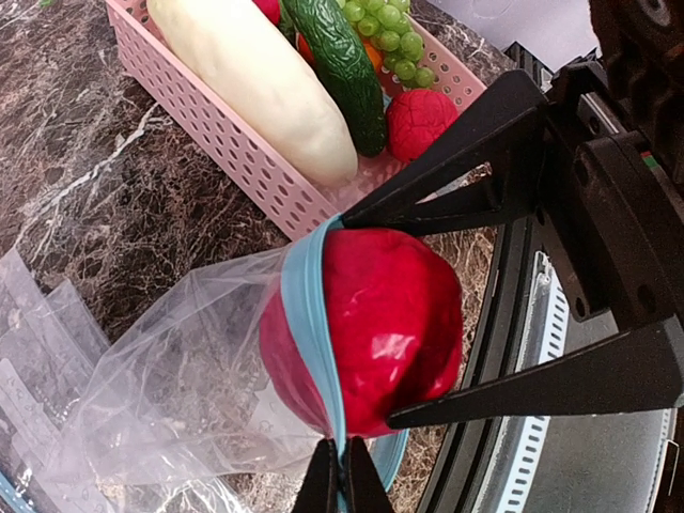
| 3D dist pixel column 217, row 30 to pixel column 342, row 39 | 9.2 cm |
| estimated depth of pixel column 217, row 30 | 17.5 cm |
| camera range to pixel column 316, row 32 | 21.9 cm |
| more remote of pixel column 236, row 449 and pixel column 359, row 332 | pixel column 236, row 449 |
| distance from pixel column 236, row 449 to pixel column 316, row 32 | 28.3 cm |
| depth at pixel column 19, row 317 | 18.4 cm |
